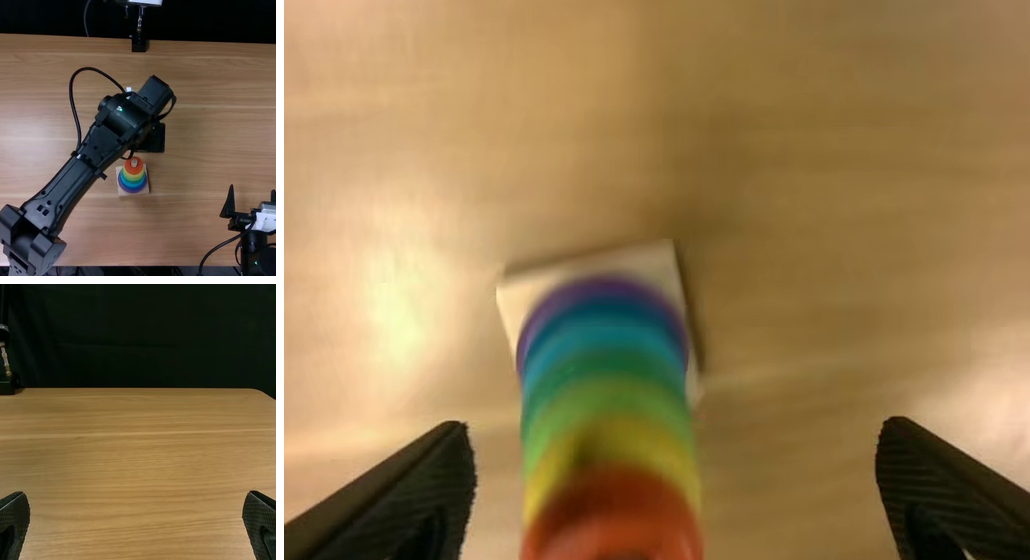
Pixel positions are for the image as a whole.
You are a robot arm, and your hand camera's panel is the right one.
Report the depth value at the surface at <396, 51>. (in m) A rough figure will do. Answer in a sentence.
The surface at <396, 51> lies at roughly 0.23m from the camera.
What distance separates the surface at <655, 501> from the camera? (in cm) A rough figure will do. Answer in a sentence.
The estimated depth of the surface at <655, 501> from the camera is 14cm.
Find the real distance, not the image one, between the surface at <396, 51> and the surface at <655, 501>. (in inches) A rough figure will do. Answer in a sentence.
The distance from the surface at <396, 51> to the surface at <655, 501> is 8in.
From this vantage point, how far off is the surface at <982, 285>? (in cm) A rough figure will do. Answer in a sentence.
The surface at <982, 285> appears at a camera distance of 30cm.
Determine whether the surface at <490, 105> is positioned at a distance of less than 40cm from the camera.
yes
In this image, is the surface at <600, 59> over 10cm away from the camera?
yes
